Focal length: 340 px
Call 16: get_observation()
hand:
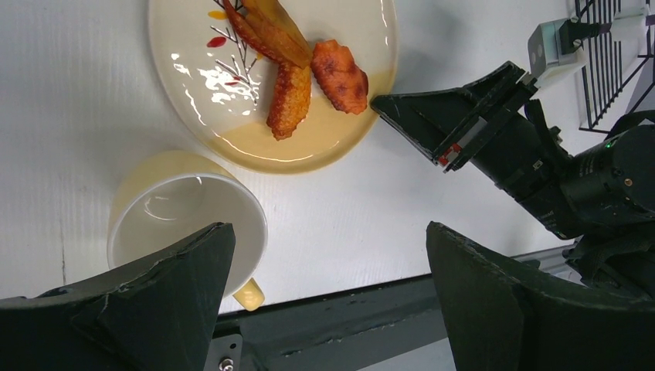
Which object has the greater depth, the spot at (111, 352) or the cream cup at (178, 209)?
The cream cup at (178, 209).
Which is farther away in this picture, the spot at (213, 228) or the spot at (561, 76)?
The spot at (561, 76).
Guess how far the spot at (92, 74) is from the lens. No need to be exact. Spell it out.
Twenty-one centimetres.
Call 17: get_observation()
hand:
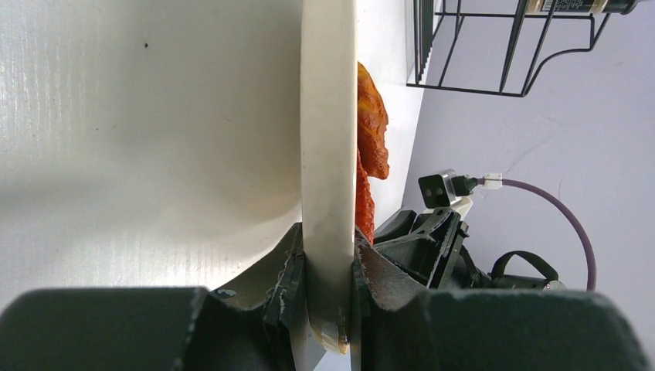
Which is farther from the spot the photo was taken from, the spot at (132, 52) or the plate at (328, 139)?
The spot at (132, 52).
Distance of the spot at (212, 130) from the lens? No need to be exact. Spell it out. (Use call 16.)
Twenty-five centimetres.
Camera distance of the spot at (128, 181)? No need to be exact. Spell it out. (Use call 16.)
Twenty-two centimetres.
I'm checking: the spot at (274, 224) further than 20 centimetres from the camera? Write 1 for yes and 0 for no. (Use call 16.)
1
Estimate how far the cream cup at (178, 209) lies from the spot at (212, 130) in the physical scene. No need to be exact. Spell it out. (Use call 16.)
Seven centimetres.
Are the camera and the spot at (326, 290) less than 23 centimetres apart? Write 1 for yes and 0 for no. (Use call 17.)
1
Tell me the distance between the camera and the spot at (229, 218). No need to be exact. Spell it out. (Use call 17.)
Nineteen centimetres.
